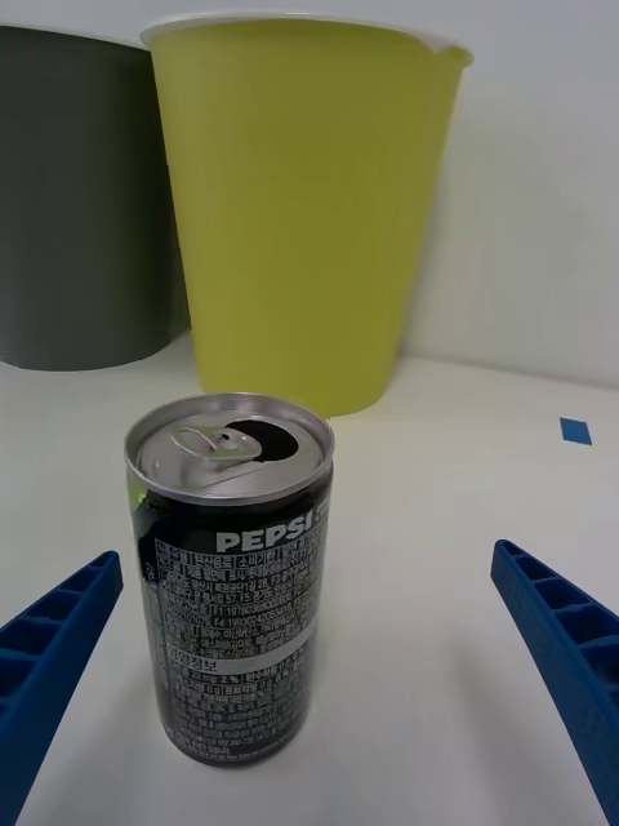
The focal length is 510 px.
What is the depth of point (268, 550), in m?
0.113
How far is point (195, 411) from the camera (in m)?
0.138
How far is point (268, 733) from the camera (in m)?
0.148
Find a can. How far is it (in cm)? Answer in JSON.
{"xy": [239, 568], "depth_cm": 11.3}
